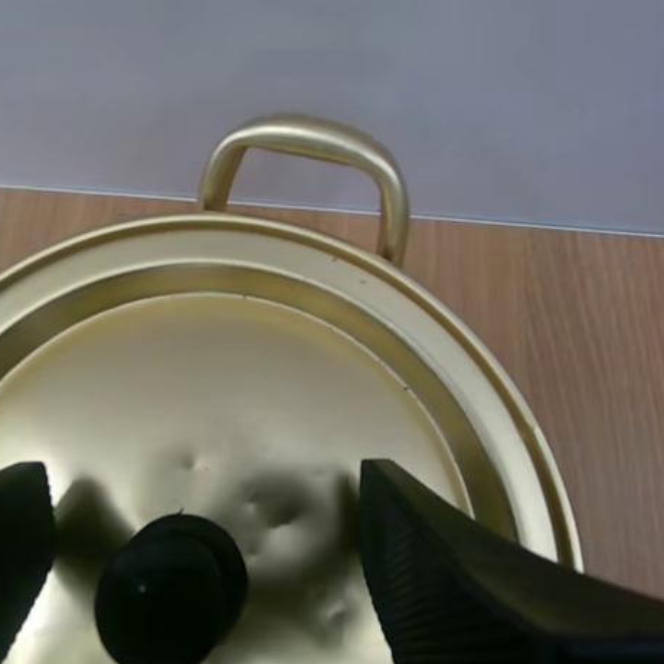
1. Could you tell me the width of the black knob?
3.3 centimeters.
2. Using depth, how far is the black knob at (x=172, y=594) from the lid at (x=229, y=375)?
5.2 centimeters.
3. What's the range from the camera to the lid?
13.5 centimeters.
